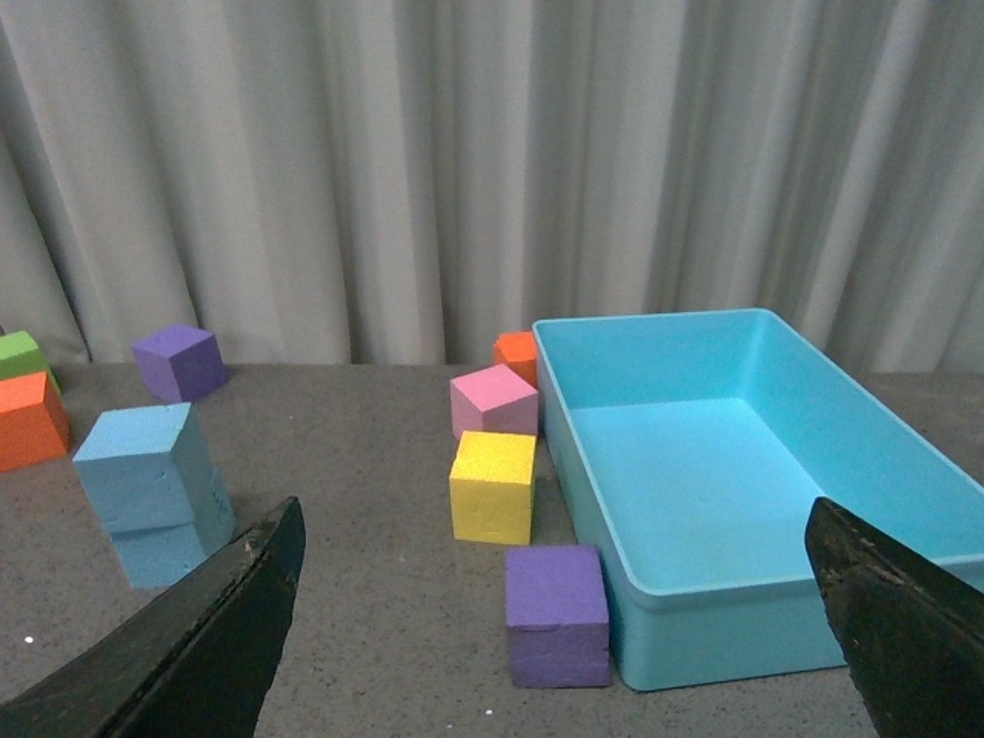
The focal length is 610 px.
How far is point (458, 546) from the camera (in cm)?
46.9
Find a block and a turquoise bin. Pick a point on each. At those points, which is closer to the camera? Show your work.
Block: pixel (555, 588), depth ≈ 36.1 cm
Turquoise bin: pixel (701, 429), depth ≈ 59.5 cm
Compare the depths: 36.1 < 59.5
Closer to the camera: block
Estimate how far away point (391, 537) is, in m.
0.478
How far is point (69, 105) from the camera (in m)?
0.564
